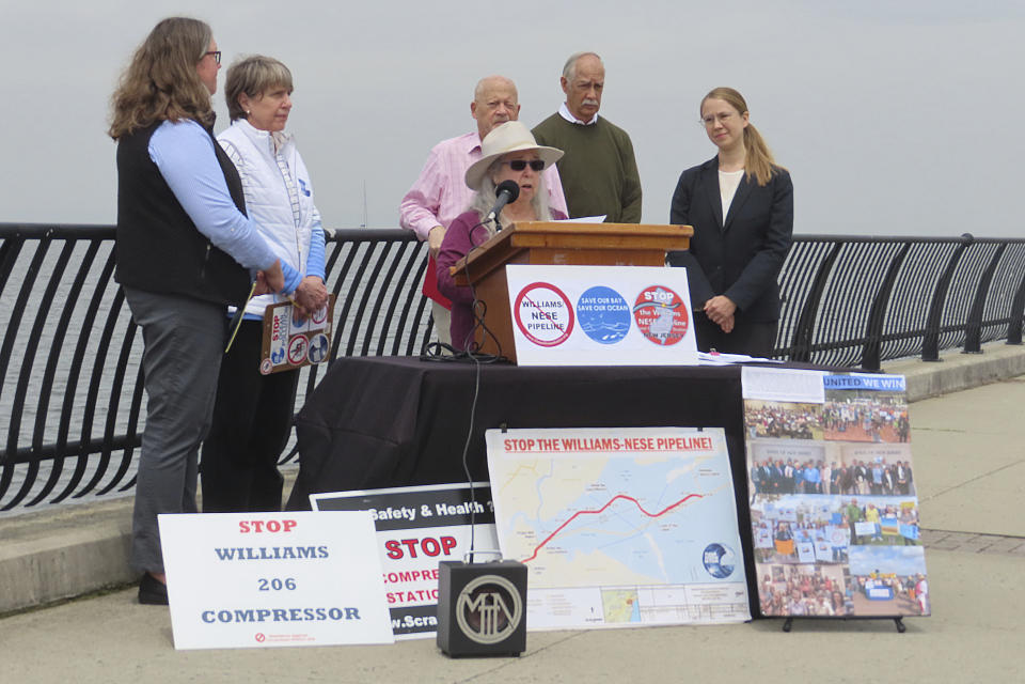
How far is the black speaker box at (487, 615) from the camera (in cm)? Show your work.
Endpoints: (482, 562), (482, 657)
Real size: about 29.7 cm
Size in pixels = 657 - 562 = 95 px
Focal length: about 1450 px
Distance from the camera = focal length * real size / size in pixels = 1450 * 29.7 / 95 = 453.3 cm
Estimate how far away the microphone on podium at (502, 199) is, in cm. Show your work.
Endpoints: (515, 181), (490, 228)
Real size: about 18.9 cm
Size in pixels = sqrt((515 - 490)^2 + (228 - 181)^2) = 53 px
Distance from the camera = focal length * real size / size in pixels = 1450 * 18.9 / 53 = 517.1 cm
